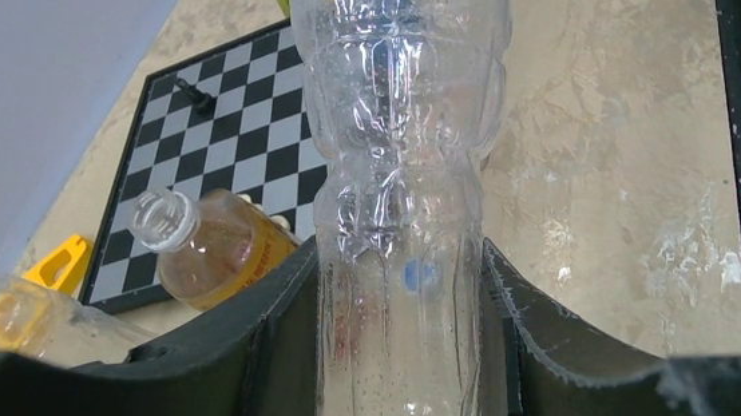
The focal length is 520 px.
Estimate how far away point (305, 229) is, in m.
0.422
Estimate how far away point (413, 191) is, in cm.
10.6
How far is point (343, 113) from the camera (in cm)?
11.1
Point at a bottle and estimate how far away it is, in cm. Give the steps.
Position in the image: (217, 244)
Endpoints: (158, 262), (250, 206)
Size in pixels = √((250 - 158)² + (262 - 206)²) = 108 px
Real size ≈ 5.4 cm
Distance = focal length × real size / size in pixels = 520 × 5.4 / 108 = 26.0 cm
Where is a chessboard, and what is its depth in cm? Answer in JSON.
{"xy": [250, 147], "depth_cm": 50.0}
